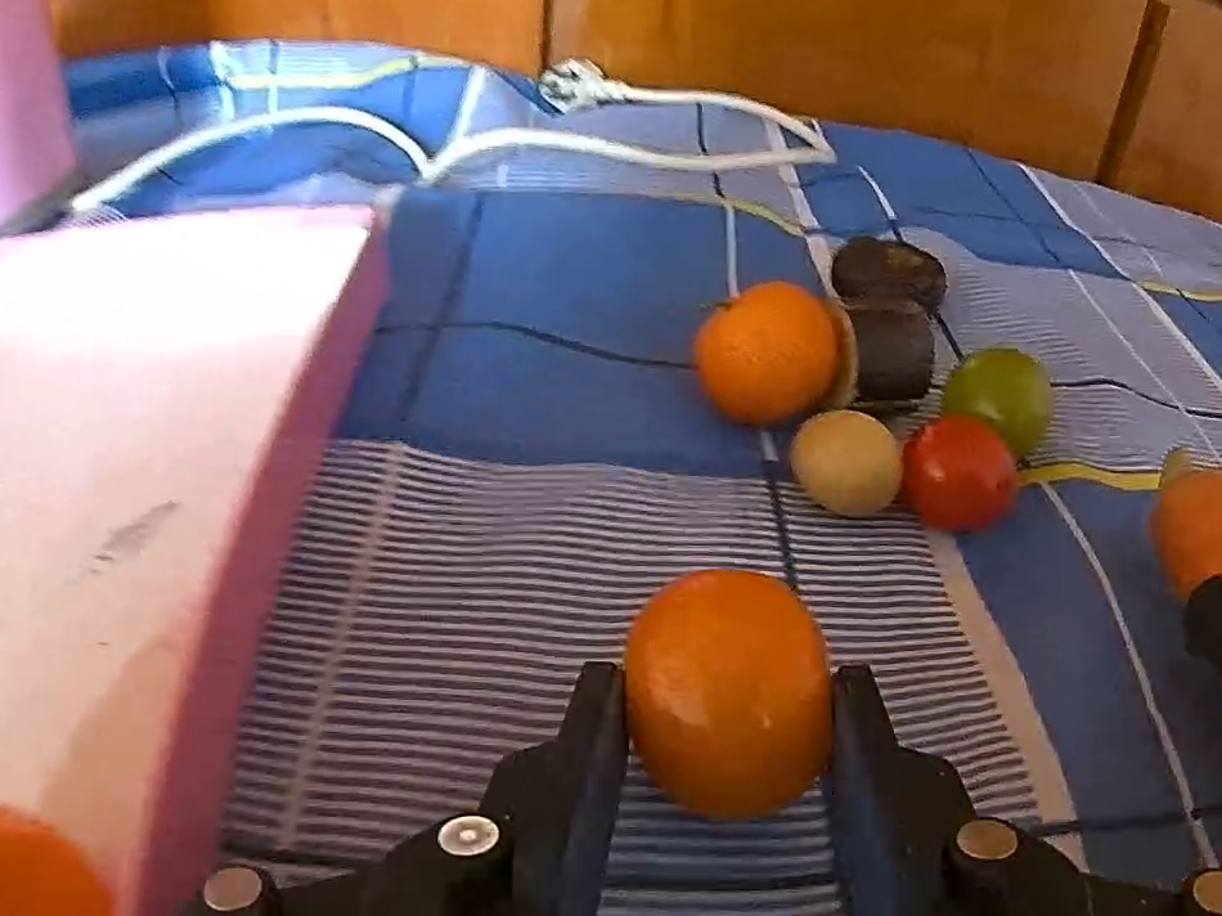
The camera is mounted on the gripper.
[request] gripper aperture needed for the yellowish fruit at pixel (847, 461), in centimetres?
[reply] ~2.7 centimetres
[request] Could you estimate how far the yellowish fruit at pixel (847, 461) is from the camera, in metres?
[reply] ~0.185 metres
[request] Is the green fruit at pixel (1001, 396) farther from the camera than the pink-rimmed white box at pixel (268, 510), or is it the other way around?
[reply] the green fruit
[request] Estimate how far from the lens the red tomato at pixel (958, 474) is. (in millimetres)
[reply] ~184 millimetres
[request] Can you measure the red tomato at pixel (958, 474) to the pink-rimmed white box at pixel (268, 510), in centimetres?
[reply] ~15.3 centimetres
